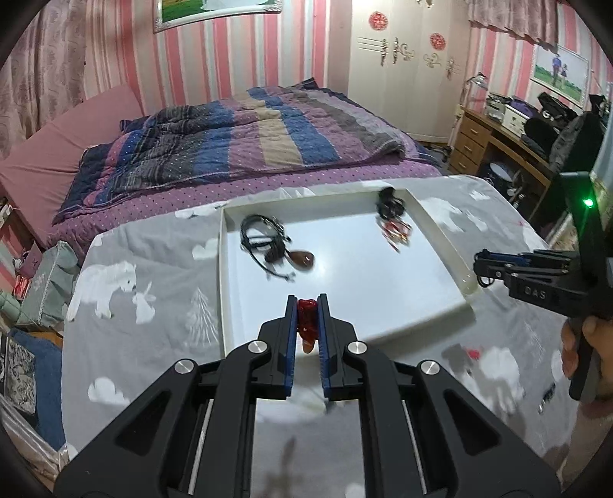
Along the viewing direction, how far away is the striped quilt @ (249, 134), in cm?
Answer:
117.1 cm
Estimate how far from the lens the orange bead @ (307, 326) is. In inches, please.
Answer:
4.4 in
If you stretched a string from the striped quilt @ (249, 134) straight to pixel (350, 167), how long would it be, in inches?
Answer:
23.2 in
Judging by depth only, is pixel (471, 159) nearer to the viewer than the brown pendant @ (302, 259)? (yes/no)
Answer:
No
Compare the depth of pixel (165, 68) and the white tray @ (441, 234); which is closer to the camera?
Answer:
The white tray @ (441, 234)
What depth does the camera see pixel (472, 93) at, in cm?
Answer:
188.1 cm
